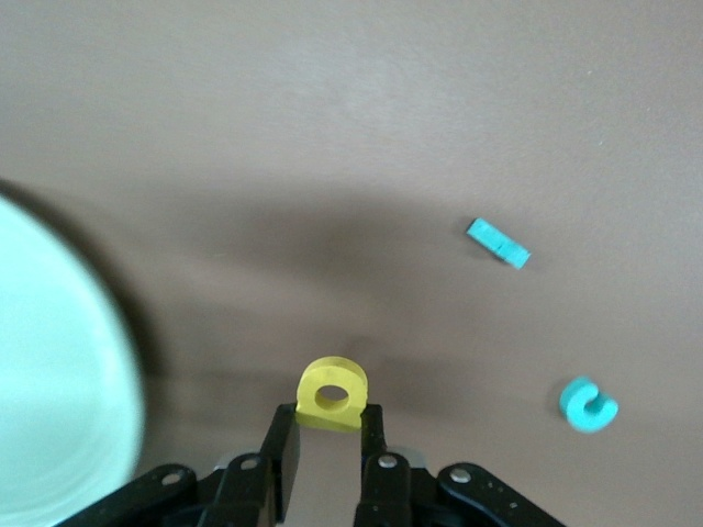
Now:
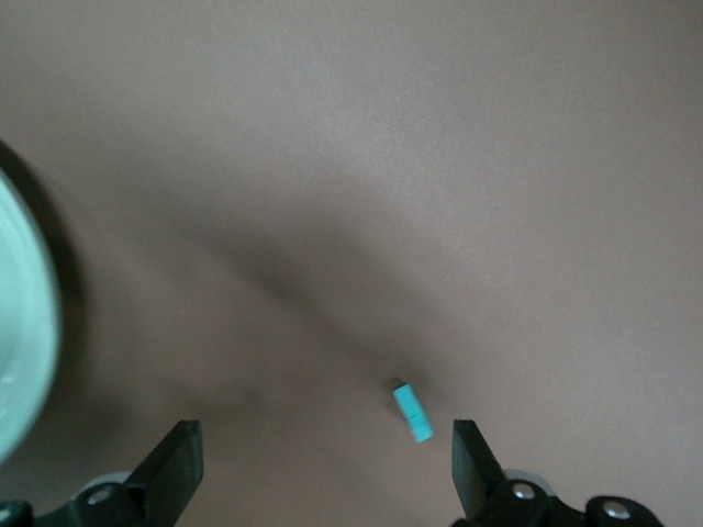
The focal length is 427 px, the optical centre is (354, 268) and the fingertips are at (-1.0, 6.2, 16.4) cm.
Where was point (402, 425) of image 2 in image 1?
[495, 263]
